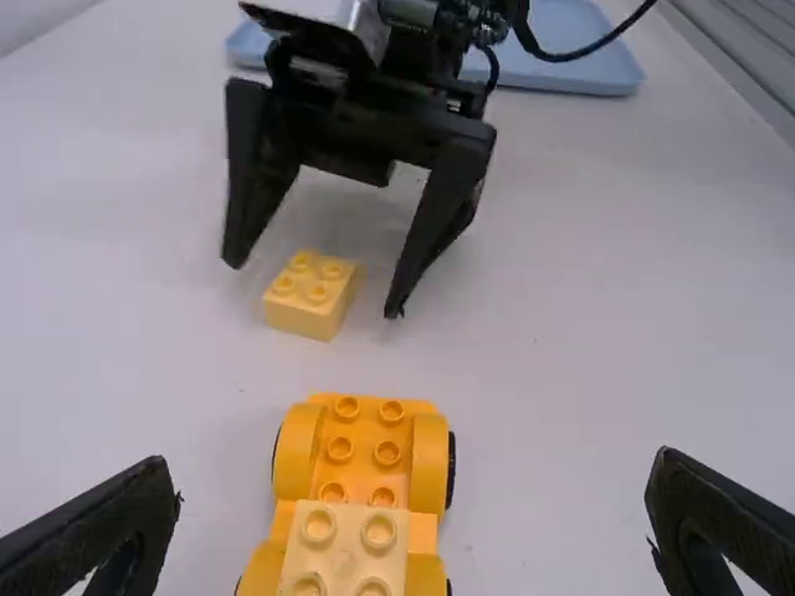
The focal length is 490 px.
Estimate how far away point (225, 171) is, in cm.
31.7
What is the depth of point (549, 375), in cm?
21.8
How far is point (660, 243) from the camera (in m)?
0.29
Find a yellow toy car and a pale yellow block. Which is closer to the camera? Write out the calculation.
Yellow toy car: at (363, 466), depth: about 16.1 cm
Pale yellow block: at (345, 549), depth: about 12.7 cm
Compare the depths: 12.7 < 16.1
Closer to the camera: pale yellow block
